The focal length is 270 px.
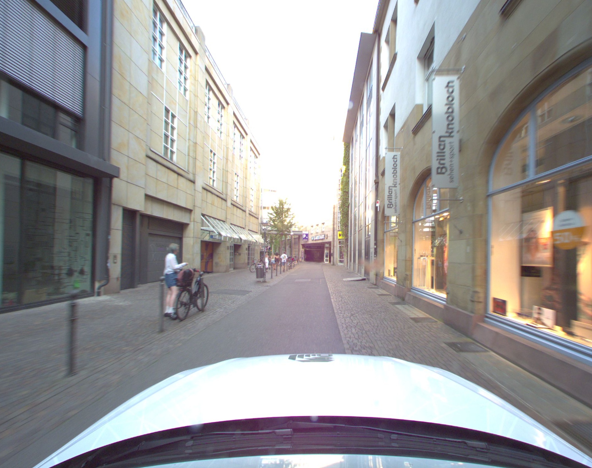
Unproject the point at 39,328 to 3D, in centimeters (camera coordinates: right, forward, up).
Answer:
(-489, 529, -179)

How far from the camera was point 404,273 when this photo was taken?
859cm

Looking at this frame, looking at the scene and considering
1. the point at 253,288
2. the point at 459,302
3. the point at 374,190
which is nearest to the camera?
the point at 459,302

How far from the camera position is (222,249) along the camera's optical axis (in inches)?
824

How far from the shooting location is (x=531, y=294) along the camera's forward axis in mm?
4474

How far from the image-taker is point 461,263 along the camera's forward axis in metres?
5.00

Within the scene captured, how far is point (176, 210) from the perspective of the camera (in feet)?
47.2

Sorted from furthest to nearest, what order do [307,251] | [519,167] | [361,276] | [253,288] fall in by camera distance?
[307,251]
[361,276]
[253,288]
[519,167]

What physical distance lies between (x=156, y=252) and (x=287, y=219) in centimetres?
2337

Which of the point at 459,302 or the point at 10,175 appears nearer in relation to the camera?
the point at 459,302

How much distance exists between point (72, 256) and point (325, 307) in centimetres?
821

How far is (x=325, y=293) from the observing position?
10.1m

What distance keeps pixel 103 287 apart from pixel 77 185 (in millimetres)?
3316

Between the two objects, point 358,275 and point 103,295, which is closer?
point 103,295

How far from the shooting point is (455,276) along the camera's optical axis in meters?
5.21

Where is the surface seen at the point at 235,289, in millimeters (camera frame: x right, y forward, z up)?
(-2574, 11585, -2380)

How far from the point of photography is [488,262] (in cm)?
454

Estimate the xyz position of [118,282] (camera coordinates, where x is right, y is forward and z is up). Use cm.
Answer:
(-633, 988, -176)

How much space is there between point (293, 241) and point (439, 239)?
48626 millimetres

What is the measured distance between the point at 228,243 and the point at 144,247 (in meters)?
9.05

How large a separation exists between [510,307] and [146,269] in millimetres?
13198

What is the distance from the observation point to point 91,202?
9.12m
